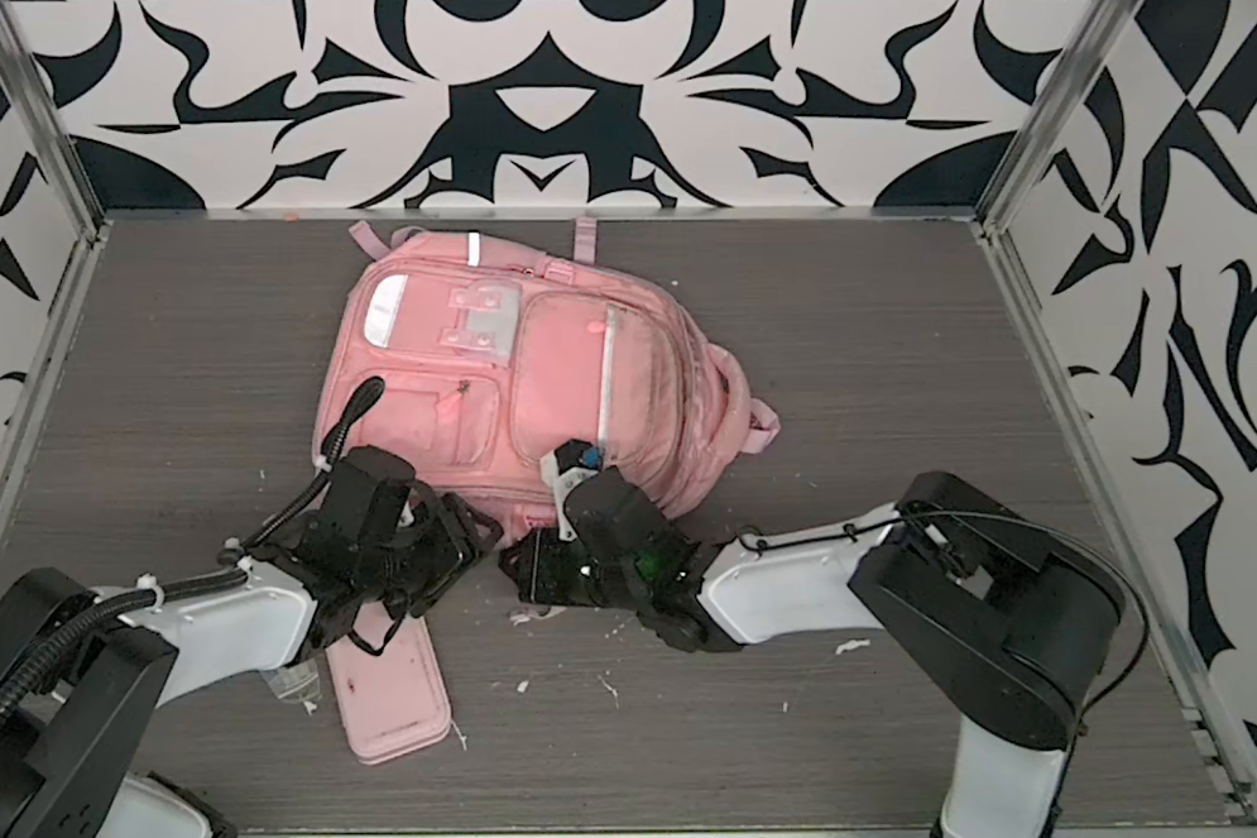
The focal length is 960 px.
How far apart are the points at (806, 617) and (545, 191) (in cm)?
75.3
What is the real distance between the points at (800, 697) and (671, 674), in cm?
11.5
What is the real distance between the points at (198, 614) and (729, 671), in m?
0.53
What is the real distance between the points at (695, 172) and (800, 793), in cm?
74.0
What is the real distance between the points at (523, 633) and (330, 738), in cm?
19.4
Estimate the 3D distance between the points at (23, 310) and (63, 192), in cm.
15.9
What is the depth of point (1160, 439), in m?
0.97
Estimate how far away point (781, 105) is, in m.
1.18
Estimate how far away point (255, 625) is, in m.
0.60
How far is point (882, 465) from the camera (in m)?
1.02
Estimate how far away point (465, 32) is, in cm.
108.6
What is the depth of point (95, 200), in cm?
126.2
